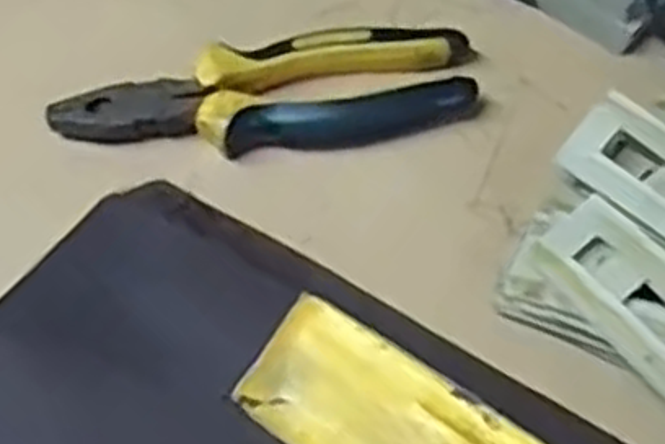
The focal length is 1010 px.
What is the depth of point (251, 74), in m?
0.473
